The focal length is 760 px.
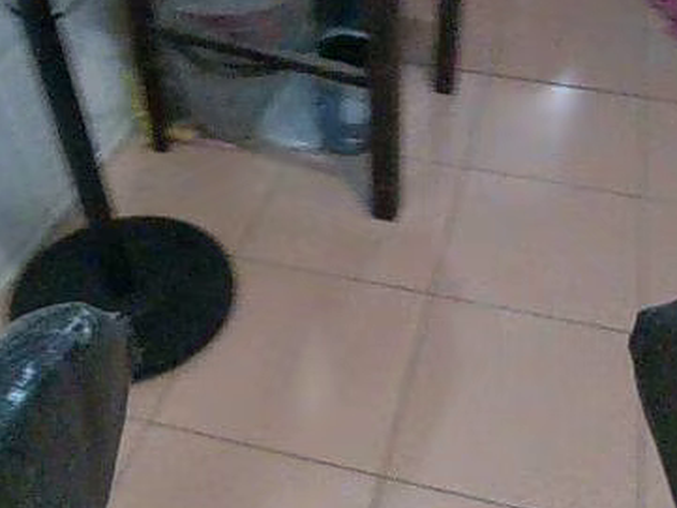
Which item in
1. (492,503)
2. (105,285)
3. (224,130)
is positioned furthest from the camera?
(224,130)

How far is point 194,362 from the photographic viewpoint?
3.116ft

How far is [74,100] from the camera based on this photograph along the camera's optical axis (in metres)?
0.828

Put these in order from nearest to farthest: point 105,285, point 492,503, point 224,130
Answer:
1. point 492,503
2. point 105,285
3. point 224,130

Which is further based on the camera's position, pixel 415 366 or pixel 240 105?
pixel 240 105

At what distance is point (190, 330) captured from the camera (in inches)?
37.75

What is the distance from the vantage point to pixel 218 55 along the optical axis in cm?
111.2

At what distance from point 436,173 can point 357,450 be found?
1.607 ft

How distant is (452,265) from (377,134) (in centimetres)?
20.4

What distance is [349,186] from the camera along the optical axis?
1.168 m

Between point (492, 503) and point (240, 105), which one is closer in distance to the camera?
point (492, 503)

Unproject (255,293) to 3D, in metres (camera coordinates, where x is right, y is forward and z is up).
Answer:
(-0.109, 1.022, -0.053)

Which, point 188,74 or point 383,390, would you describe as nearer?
point 383,390

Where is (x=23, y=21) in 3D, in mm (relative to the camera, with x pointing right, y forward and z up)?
(-306, 768, 226)

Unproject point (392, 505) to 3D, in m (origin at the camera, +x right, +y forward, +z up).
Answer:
(0.060, 0.821, -0.276)

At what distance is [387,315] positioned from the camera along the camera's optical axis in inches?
38.88

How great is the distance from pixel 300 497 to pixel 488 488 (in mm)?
208

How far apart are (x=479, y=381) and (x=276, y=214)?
1.312ft

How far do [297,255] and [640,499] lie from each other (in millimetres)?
538

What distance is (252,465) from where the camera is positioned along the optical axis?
0.857 meters

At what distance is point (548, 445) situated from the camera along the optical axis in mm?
857

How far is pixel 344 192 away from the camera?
1.158m

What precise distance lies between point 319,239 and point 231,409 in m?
0.294
